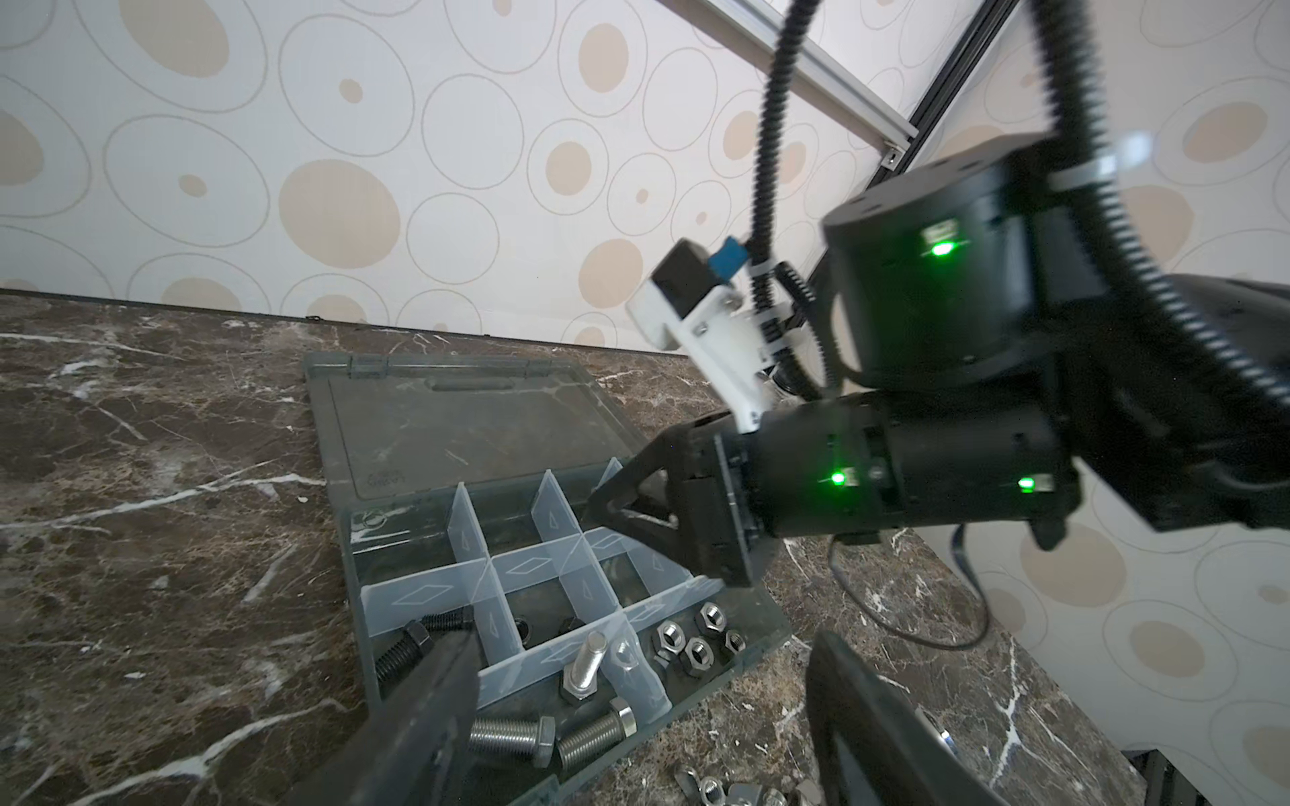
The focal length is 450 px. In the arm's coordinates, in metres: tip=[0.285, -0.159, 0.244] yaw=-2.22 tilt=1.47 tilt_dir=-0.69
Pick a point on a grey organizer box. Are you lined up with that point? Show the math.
Grey organizer box: at (463, 446)
Where the gripper would land, going straight down: below the image
Gap right in the image ≈ -0.079 m
Gap up in the image ≈ 0.296 m
Image right, in the arm's axes = (cos(yaw), sin(yaw)) = (cos(-2.22), sin(-2.22)) = (-0.605, -0.797)
Image up, in the arm's axes = (-sin(yaw), cos(yaw)) = (0.797, -0.605)
Move = gap right * image right + gap up * image up = -0.079 * (-0.605, -0.797) + 0.296 * (0.797, -0.605) = (0.284, -0.116) m
Goal = tip + move = (0.285, -0.159) + (0.284, -0.116) = (0.569, -0.275) m
Length of the move = sqrt(0.284^2 + (-0.116)^2) = 0.307 m
Lined up (within 0.02 m)? 0.307 >= 0.02, so no
